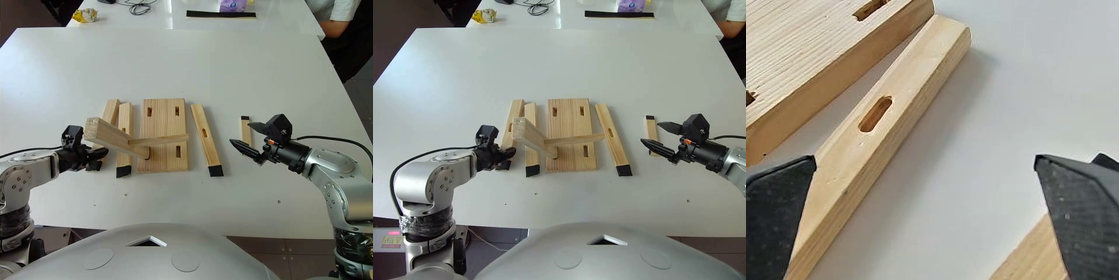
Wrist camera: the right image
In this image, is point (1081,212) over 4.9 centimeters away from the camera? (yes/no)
Yes
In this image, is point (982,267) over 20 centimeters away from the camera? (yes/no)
No
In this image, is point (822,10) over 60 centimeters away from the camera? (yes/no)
No
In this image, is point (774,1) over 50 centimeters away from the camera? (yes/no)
No
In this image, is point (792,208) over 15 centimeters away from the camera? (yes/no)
No
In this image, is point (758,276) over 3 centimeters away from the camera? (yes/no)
Yes
